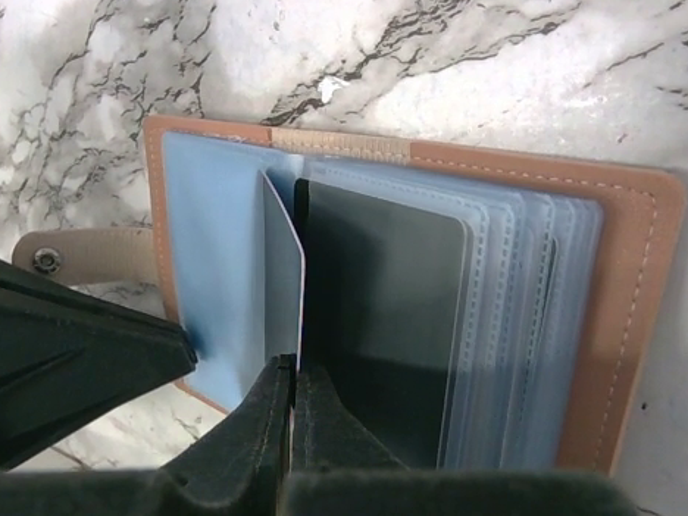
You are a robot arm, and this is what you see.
Q: closer one? the surface at x=219, y=385 / the surface at x=78, y=138
Use a full sentence.
A: Between the surface at x=219, y=385 and the surface at x=78, y=138, the one closer to the camera is the surface at x=219, y=385.
Q: closer one? the surface at x=610, y=268 / the surface at x=160, y=24
Use a full sentence.
A: Between the surface at x=610, y=268 and the surface at x=160, y=24, the one closer to the camera is the surface at x=610, y=268.
Q: closer one? the surface at x=307, y=178 / the surface at x=55, y=265
Use a full sentence.
A: Between the surface at x=307, y=178 and the surface at x=55, y=265, the one closer to the camera is the surface at x=307, y=178.
Q: What is the distance between the camera and the surface at x=252, y=2, in millimeters? Use a full sentence.
A: The picture puts the surface at x=252, y=2 at a depth of 162 millimeters.
Q: Taking depth into account, what's the distance between the surface at x=78, y=138 and the surface at x=252, y=2, in millimeters? Use a full sentence.
A: The segment joining the surface at x=78, y=138 and the surface at x=252, y=2 has a length of 114 millimeters.
